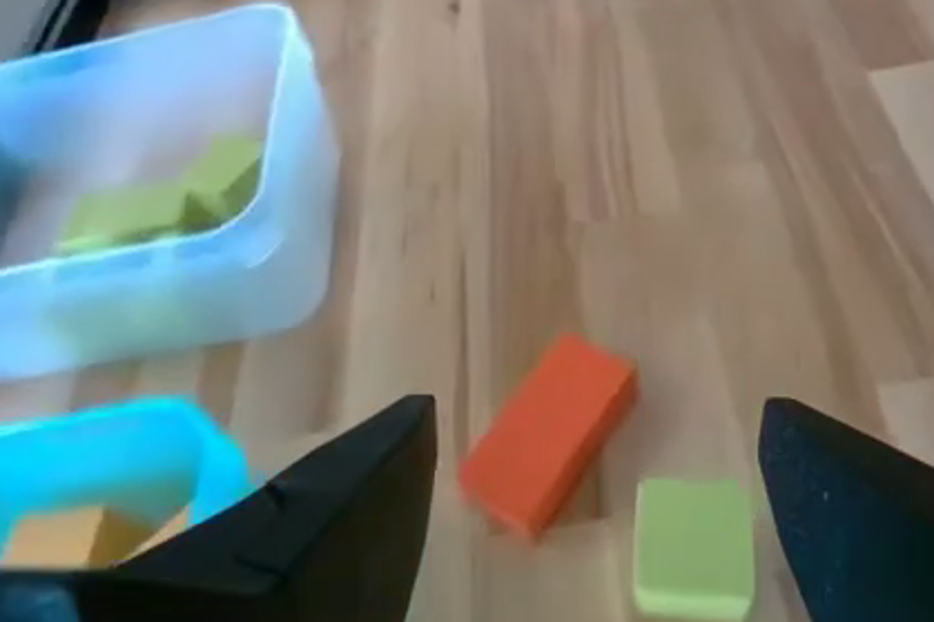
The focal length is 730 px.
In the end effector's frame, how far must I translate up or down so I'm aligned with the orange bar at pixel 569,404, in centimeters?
5.2 centimeters down
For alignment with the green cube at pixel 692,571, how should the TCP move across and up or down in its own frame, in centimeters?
2.6 centimeters right / 6.9 centimeters down
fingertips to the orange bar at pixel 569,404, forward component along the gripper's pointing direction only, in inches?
4.3 inches
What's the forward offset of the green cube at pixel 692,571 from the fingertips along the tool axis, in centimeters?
5.1 centimeters
